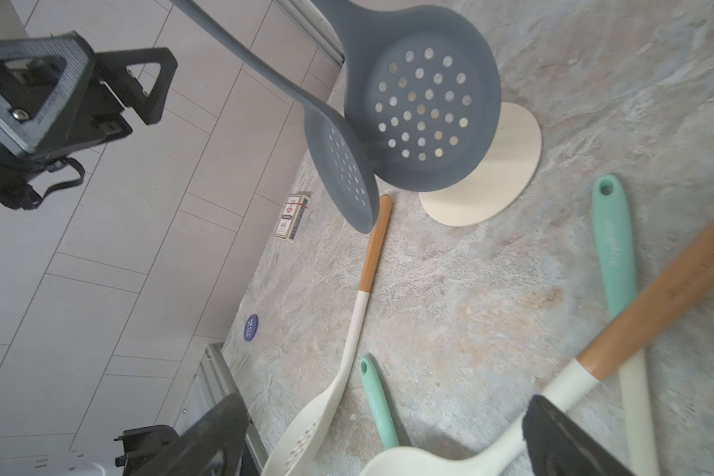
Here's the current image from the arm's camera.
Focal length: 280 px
gripper line to the dark grey utensil seen at [422, 97], vertical (wrist cam): 8.4 centimetres up
required lateral move for the dark grey utensil seen at [422, 97]: right
the dark grey utensil seen at [422, 97] offset from the fingertips along pointing direction: 16.0 centimetres
